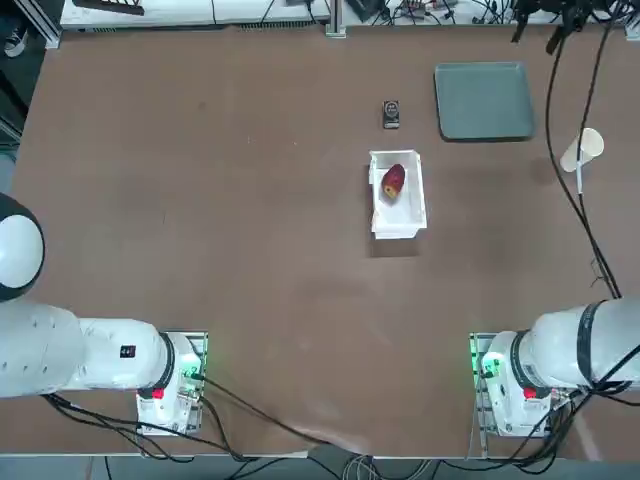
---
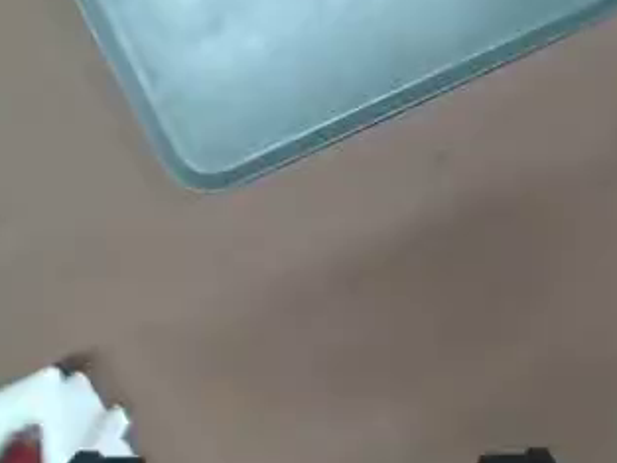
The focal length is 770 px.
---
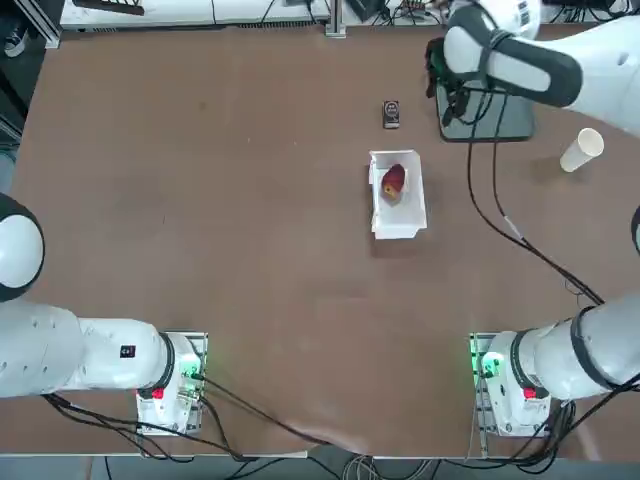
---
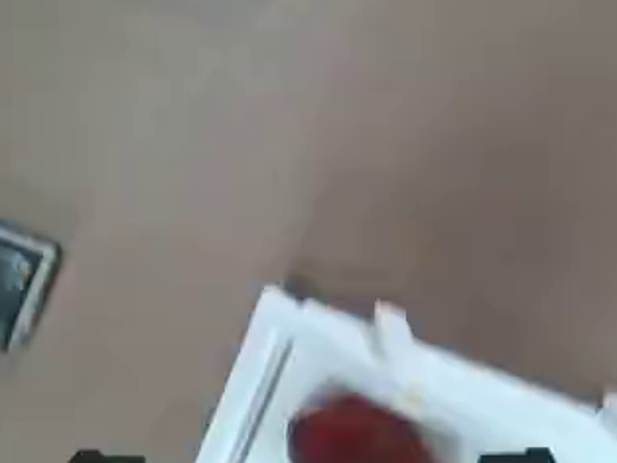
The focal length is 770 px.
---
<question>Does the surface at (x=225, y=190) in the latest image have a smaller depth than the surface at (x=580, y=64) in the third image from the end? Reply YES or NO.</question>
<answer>YES</answer>
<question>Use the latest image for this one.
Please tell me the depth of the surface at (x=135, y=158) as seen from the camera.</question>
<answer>roughly 38 centimetres</answer>
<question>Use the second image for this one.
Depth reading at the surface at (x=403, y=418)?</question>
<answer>roughly 56 centimetres</answer>
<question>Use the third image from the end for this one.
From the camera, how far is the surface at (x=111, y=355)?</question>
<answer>roughly 56 centimetres</answer>
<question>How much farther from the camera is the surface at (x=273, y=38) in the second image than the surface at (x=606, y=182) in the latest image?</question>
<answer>12 centimetres</answer>
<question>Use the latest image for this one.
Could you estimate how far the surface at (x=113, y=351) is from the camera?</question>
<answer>roughly 40 centimetres</answer>
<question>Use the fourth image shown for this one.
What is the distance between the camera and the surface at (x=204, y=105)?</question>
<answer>roughly 38 centimetres</answer>
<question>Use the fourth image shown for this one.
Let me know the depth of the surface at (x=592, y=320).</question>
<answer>roughly 39 centimetres</answer>
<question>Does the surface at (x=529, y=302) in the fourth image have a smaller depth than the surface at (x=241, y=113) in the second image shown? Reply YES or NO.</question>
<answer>YES</answer>
